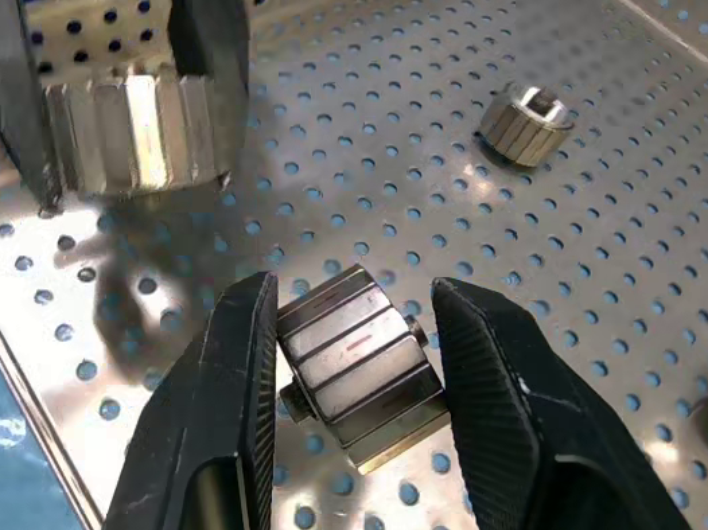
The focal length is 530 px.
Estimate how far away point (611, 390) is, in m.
0.192
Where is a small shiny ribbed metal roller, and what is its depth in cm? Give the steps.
Pixel: (525, 125)
Edge pixels: (504, 156), (550, 90)
Span in pixels = √((550 - 504)² + (156 - 90)²) = 80 px
Physical span ≈ 3.6 cm
Depth = focal length · physical span / span in pixels = 530 · 3.6 / 80 = 23.9 cm
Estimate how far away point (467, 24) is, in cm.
29.3
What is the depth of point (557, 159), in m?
0.249
